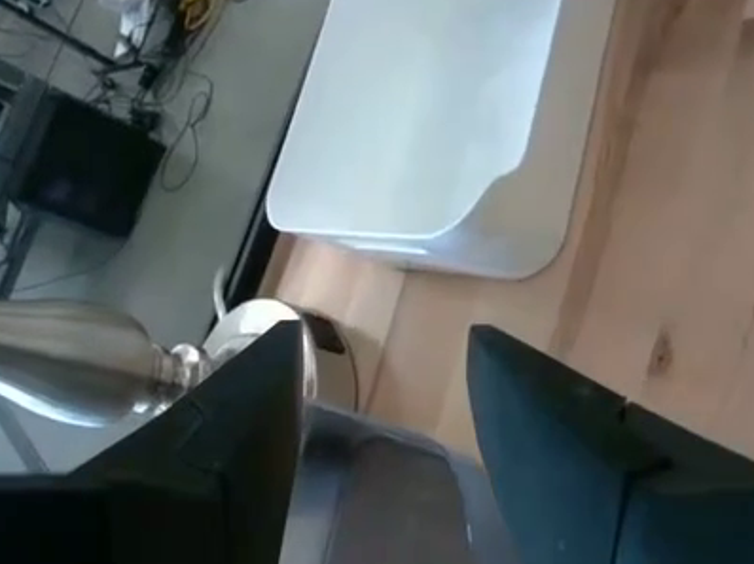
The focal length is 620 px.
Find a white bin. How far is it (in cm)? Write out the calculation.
Location: (427, 171)
Opposite edges: (319, 45), (591, 102)
Apparent size = sqrt((591 - 319)^2 + (102 - 45)^2) = 278 px
Actual size: about 15.1 cm
Depth = focal length * actual size / apparent size = 620 * 15.1 / 278 = 33.7 cm
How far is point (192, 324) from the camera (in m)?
2.118
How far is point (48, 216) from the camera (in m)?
2.533
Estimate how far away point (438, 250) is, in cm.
26.6
